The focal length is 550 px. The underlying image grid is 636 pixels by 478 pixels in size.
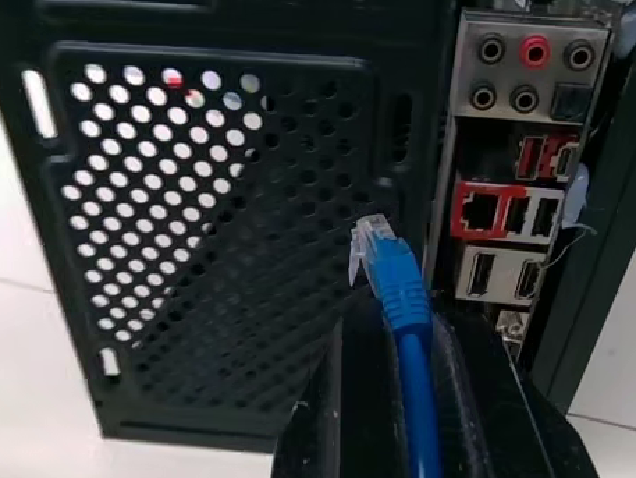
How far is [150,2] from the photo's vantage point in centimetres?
14.2

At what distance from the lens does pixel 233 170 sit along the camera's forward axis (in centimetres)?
16.6

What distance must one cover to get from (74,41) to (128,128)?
0.03 m

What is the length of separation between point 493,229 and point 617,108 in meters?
0.05

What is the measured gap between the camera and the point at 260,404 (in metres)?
0.22

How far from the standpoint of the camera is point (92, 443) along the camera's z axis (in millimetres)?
250

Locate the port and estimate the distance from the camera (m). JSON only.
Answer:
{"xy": [478, 211], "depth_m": 0.162}

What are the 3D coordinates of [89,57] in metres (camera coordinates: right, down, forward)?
(-0.061, -0.048, 0.151)

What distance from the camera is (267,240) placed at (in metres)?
0.18

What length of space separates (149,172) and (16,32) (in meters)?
0.05

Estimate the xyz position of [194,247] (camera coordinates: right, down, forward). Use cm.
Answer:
(-4.1, 0.3, 18.3)

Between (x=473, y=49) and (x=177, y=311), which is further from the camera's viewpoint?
(x=177, y=311)

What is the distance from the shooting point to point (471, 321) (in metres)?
0.08

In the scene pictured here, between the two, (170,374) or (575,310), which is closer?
(575,310)

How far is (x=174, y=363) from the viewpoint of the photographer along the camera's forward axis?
0.703 ft

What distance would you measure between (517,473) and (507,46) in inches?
4.41

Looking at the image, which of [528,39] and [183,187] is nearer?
[528,39]

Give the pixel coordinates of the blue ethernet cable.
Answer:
(412,407)

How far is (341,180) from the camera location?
164mm
